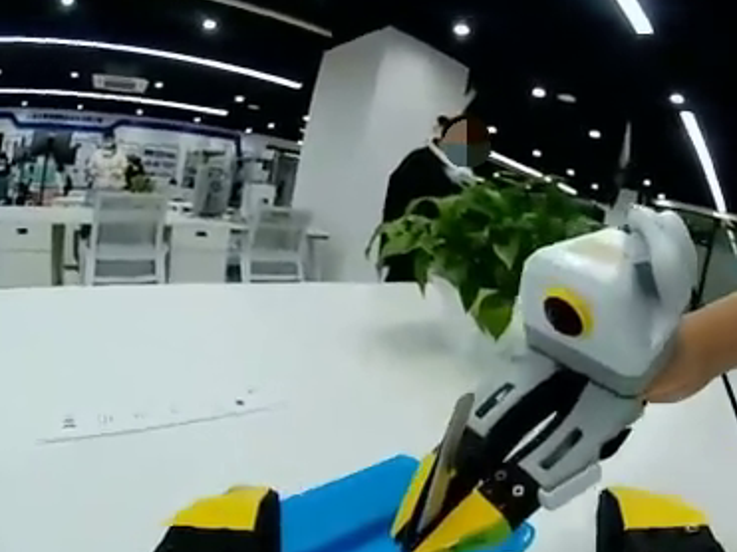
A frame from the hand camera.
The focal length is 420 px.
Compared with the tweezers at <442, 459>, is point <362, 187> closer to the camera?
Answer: no
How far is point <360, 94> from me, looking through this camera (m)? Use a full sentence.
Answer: Point <360, 94> lies at roughly 3.45 m from the camera.
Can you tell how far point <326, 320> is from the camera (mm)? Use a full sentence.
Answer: The distance between the lens and point <326, 320> is 839 mm.
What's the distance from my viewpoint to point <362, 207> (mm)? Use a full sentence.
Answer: From the viewpoint of this photo, point <362, 207> is 3360 mm away.
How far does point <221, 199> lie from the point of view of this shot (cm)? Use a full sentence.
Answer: The depth of point <221, 199> is 334 cm.
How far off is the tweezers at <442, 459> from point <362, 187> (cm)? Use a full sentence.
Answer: The distance of point <362, 187> from the tweezers at <442, 459> is about 331 cm.
